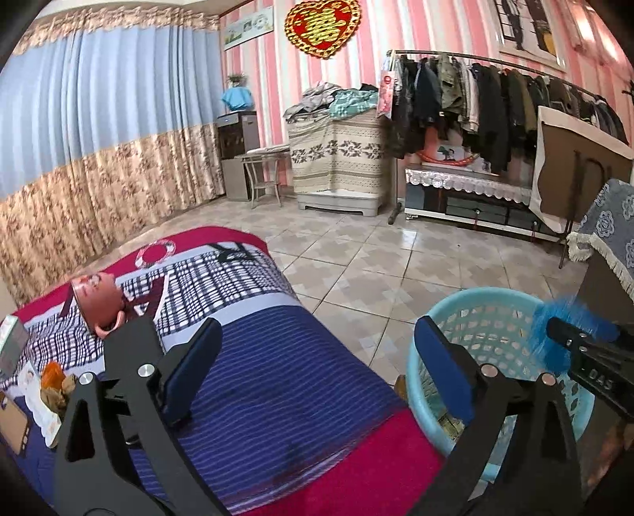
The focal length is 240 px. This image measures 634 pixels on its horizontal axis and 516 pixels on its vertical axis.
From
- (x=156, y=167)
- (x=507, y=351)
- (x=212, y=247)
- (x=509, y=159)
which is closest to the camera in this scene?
(x=507, y=351)

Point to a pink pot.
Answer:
(97, 304)

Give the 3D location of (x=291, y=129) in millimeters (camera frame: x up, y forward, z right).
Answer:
(1033, 1868, -210)

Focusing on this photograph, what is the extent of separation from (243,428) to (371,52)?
2502 millimetres

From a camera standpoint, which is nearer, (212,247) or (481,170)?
(212,247)

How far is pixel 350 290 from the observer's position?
111.6 centimetres

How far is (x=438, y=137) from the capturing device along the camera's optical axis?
154.6 centimetres

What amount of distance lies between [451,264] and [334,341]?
1237 millimetres

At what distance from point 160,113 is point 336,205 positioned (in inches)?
82.11

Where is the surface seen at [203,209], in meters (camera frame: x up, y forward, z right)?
(0.493, 2.563, -1.301)

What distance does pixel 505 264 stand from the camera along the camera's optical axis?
3.839 feet

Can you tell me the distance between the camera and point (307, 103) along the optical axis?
65.18 inches

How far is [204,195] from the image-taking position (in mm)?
2645

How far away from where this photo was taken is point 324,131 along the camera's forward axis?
1733 millimetres

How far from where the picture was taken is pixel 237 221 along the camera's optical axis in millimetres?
2080

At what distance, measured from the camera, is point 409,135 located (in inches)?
56.46

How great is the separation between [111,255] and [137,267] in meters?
2.065
